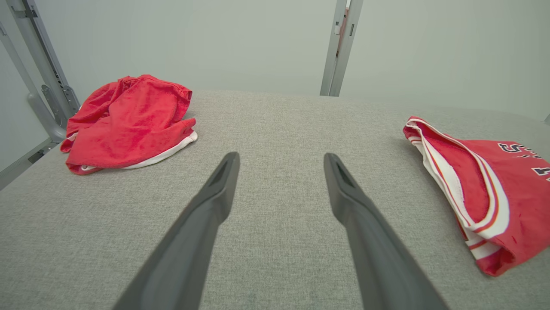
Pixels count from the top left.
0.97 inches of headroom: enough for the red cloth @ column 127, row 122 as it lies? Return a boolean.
false

